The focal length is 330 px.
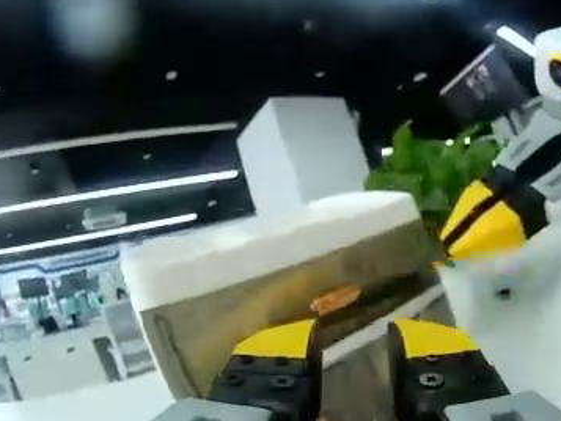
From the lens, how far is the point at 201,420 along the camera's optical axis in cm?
5.8

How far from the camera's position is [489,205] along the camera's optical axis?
0.16 meters

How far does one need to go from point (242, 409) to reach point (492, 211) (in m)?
0.16

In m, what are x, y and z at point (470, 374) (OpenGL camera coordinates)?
(0.043, -0.042, -0.065)

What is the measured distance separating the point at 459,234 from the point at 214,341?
0.448ft

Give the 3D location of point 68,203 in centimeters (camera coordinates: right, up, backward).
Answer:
(-340.7, -1.9, -453.1)

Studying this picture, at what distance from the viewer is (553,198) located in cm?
14.1

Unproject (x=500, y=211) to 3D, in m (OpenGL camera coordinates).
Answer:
(0.116, -0.004, -0.150)

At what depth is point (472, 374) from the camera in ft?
0.21

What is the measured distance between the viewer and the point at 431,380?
67 millimetres

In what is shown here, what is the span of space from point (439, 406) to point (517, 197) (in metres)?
0.14

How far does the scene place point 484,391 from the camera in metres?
0.06

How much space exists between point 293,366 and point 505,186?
154 millimetres

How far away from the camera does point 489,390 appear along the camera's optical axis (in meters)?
0.06

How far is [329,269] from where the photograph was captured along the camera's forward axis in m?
0.14

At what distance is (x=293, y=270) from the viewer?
13.8cm

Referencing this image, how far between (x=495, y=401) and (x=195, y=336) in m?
0.10
